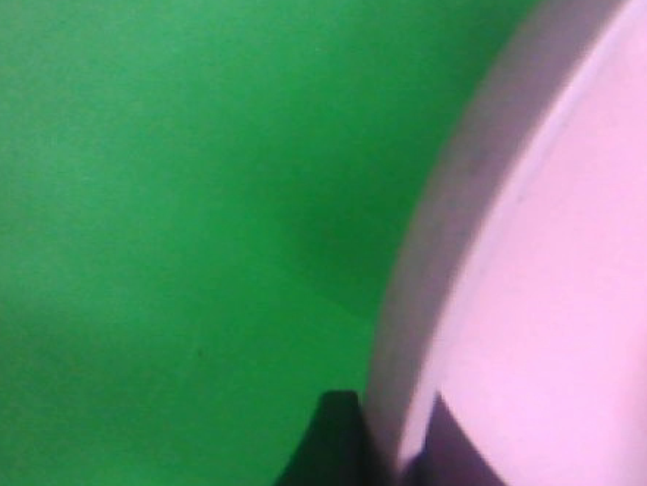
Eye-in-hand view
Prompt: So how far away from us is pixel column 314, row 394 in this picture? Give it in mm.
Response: 241 mm

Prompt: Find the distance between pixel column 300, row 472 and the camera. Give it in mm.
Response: 88 mm

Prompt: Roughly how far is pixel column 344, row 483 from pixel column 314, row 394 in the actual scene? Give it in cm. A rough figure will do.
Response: 16 cm

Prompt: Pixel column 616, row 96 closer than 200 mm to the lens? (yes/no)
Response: yes

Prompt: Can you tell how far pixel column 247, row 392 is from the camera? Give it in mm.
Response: 228 mm

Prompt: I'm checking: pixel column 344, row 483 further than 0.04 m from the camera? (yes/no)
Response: yes

